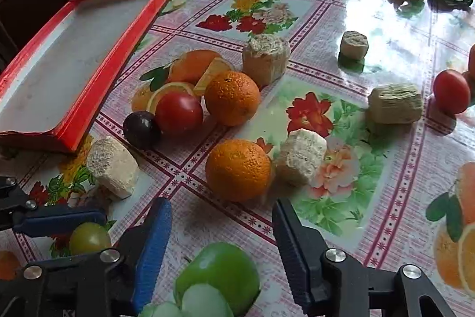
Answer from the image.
gripper opening for the orange at (239, 169): 34 mm
gripper opening for the red tomato at (178, 112): 31 mm
the red-rimmed white tray at (46, 98) / the orange at (239, 169) distance: 245 mm
foreground pick, the orange at (239, 169) vs the red tomato at (178, 112): the orange
